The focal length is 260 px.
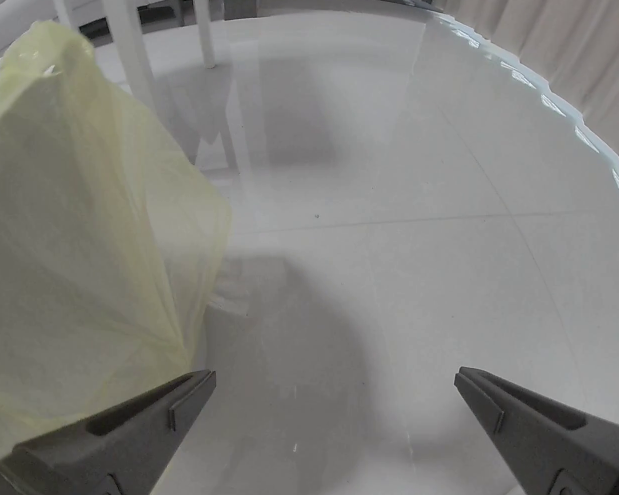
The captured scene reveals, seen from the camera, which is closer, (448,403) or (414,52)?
(448,403)

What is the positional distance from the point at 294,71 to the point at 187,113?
268 mm

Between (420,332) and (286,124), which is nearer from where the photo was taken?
(420,332)

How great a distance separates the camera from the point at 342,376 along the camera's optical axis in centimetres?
22.6

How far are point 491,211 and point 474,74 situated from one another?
2.197 ft

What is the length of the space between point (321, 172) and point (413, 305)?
21.7cm

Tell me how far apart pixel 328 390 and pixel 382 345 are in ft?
0.224

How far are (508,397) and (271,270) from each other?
0.245m

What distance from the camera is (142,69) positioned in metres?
0.232

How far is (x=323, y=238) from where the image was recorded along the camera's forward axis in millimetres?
304

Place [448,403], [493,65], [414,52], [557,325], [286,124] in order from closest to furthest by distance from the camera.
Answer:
[448,403], [557,325], [286,124], [414,52], [493,65]

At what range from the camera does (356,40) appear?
2.292 ft

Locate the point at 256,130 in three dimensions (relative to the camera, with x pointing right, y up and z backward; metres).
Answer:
(-0.091, 0.194, -0.408)

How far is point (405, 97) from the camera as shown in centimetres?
50.0

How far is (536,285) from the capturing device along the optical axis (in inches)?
10.81

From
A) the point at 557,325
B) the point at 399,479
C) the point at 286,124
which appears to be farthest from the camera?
the point at 286,124

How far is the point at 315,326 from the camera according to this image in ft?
0.823

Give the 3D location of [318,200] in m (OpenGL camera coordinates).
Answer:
(0.012, 0.062, -0.333)

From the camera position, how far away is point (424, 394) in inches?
8.47

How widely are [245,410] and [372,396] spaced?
4.61 inches

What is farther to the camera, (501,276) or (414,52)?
(414,52)

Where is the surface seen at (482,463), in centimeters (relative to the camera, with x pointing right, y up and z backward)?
(16.6, -21.7, -17.4)

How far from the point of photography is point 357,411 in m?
0.209
